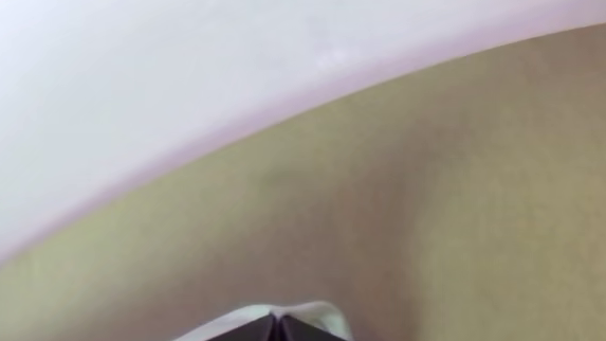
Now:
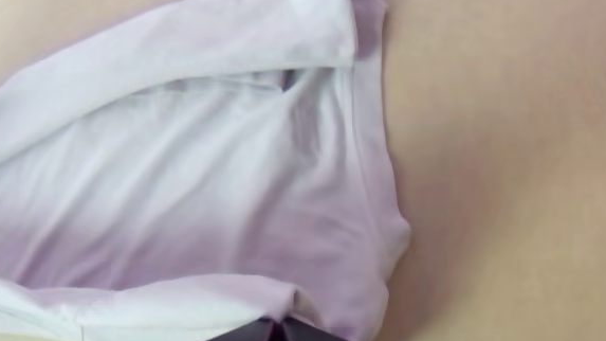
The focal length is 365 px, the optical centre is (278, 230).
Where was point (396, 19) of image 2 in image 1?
out of view
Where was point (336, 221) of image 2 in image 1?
out of view
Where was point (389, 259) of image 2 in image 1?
out of view
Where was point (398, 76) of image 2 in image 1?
out of view
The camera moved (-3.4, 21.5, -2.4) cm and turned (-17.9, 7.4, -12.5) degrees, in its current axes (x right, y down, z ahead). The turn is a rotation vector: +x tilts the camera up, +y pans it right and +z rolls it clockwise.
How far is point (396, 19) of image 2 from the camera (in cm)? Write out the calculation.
In image 1: out of view, so can't triangulate
Depth ~ 21.8 cm
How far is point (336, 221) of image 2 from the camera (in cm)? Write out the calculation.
In image 1: out of view, so can't triangulate
Depth ~ 22.0 cm
